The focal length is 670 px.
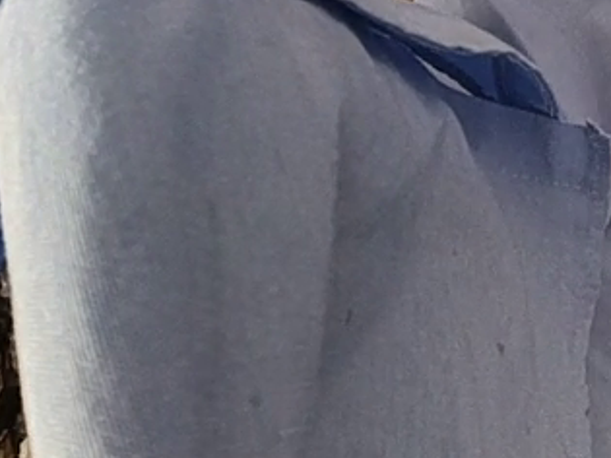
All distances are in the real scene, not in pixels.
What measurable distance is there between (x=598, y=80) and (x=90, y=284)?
0.190 m

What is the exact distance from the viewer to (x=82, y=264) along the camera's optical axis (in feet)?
0.225

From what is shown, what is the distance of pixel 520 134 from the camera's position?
177mm

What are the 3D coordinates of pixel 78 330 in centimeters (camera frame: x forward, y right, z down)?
(6.7, -2.4, 1.1)

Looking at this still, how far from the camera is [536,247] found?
0.171 m

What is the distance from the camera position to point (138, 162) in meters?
0.072

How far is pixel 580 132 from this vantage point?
189 mm

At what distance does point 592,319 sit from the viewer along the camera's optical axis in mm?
180

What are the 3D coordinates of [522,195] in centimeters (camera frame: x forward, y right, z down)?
(17.4, 5.9, -0.8)

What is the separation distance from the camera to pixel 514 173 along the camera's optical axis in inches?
6.86

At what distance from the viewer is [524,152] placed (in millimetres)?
178

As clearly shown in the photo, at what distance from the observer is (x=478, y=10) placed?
0.236 meters

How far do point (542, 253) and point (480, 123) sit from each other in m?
0.038

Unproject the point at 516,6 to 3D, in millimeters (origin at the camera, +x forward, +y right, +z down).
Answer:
(224, 78, -78)
